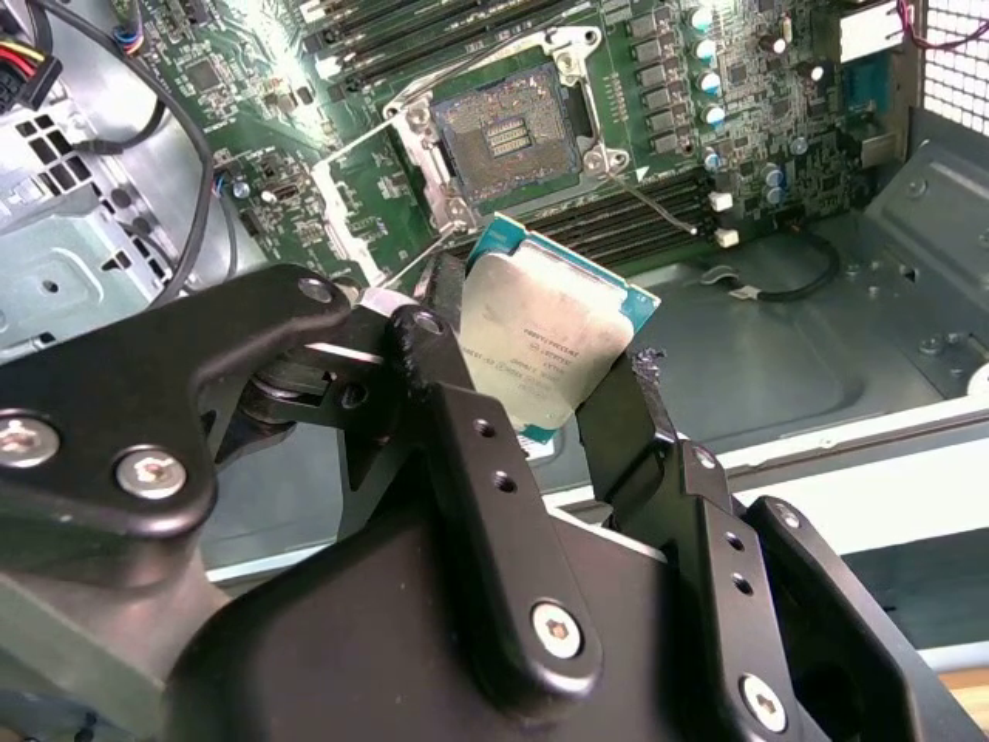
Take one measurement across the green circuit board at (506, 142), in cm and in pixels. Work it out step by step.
Physical size ≈ 30.0 cm
Opposite edges: (210, 142), (838, 142)
Size in the image = 838 − 210 = 628 px
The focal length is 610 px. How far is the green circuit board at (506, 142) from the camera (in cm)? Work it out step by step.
Depth = focal length × physical size ÷ size in the image = 610 × 30.0 ÷ 628 = 29.1 cm
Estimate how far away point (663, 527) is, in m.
0.102
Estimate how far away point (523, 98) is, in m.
0.276
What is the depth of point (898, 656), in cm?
8.5
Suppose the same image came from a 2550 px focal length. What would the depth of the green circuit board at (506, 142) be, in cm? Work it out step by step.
Depth = focal length × physical size ÷ size in the image = 2550 × 30.0 ÷ 628 = 121.8 cm
